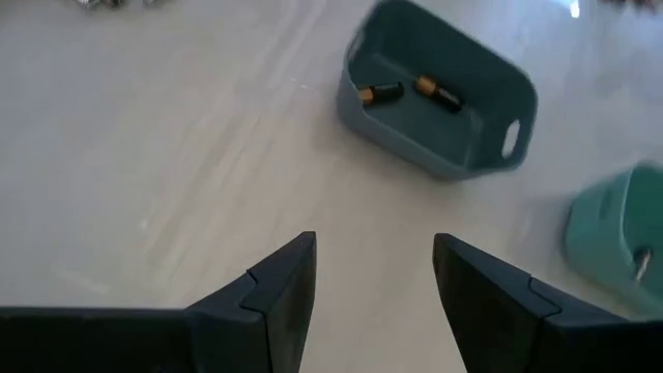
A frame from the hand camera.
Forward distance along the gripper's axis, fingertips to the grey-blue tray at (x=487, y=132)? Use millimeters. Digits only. 214
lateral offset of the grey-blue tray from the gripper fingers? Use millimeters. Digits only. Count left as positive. -131
